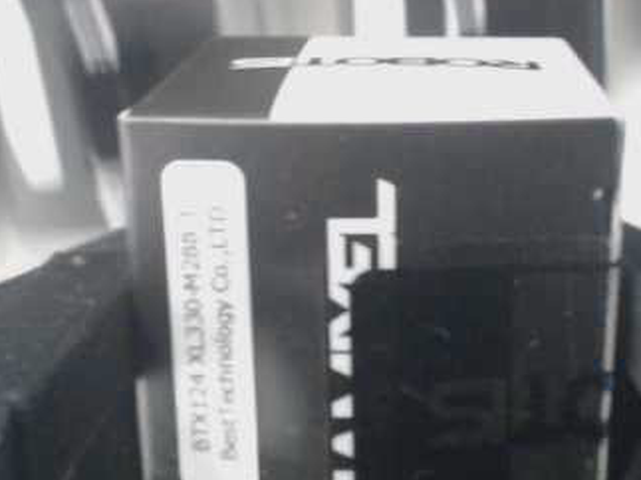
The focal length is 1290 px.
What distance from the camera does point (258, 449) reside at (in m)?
0.133

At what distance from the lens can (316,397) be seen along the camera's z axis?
13.0 cm

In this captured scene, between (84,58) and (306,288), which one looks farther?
(84,58)

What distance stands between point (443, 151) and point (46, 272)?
0.040 metres

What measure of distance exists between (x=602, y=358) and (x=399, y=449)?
22 millimetres

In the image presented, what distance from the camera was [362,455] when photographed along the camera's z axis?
13.1 centimetres

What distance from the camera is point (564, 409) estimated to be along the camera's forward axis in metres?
0.129

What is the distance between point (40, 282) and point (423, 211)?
0.037 metres

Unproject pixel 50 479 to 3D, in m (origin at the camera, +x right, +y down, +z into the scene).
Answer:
(-0.022, 0.020, 0.108)

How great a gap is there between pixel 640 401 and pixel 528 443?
1.2 centimetres

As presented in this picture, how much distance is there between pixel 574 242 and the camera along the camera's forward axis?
12.4 cm

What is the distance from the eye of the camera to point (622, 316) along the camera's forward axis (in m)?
0.121

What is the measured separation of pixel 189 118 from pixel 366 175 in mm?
17

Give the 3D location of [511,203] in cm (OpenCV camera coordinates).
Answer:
(1.8, -0.3, 12.2)

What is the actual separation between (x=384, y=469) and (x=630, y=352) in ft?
0.093

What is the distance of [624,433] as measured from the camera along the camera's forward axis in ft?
0.422

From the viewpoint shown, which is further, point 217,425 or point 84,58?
point 84,58

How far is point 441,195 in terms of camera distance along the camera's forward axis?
0.400 feet

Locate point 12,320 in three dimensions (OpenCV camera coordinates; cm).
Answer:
(-2.6, 0.7, 11.1)

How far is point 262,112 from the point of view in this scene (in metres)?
0.124
